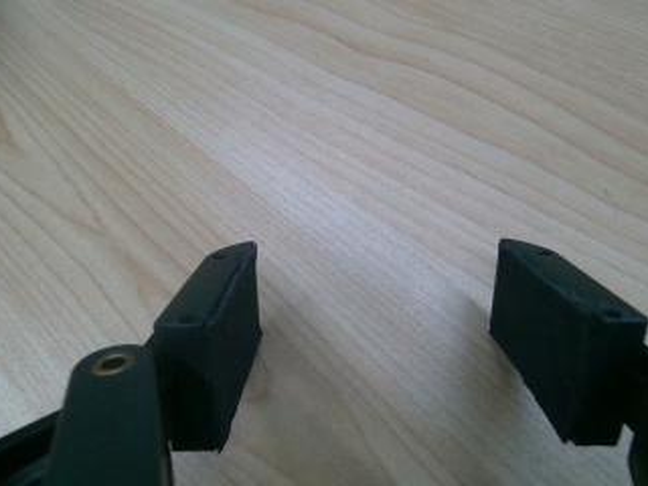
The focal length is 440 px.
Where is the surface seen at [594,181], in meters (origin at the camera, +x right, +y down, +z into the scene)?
(0.082, -0.019, 0.130)

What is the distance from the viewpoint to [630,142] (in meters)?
0.137

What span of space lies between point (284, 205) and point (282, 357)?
45 mm

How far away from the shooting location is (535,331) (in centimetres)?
7.6

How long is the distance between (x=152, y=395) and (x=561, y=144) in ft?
0.449

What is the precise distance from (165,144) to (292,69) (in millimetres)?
53

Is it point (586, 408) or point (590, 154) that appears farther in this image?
point (590, 154)

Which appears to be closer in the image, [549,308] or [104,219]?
[549,308]

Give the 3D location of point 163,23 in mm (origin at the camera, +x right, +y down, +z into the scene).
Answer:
(-64, -87, 176)

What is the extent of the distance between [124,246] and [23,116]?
0.226 ft

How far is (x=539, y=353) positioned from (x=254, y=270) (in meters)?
0.055

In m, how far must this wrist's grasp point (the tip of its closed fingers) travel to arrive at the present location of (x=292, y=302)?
0.022

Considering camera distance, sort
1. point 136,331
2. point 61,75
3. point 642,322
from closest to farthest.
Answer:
1. point 642,322
2. point 136,331
3. point 61,75

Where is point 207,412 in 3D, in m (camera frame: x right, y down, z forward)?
(-0.018, 0.026, 0.067)

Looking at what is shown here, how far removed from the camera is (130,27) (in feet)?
0.572

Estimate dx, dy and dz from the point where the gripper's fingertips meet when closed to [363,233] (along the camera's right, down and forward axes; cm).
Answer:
(-0.2, -1.1, 1.1)

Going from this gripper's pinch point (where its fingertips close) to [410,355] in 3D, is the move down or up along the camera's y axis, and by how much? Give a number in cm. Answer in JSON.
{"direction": "down", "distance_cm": 1.8}

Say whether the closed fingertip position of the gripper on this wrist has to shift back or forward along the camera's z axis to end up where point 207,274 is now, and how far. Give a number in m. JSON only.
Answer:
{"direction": "back", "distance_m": 0.032}

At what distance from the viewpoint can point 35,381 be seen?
10.4 centimetres

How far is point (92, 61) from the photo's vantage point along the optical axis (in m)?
0.164

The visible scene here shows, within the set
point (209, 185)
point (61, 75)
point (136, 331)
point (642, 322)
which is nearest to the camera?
point (642, 322)

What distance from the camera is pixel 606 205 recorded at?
12.5cm

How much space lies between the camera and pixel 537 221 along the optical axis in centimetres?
12.3

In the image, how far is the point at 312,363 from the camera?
4.11 inches

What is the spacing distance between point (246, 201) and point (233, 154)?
0.019 metres

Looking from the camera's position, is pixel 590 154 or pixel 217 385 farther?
pixel 590 154

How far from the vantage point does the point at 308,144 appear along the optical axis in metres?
0.140
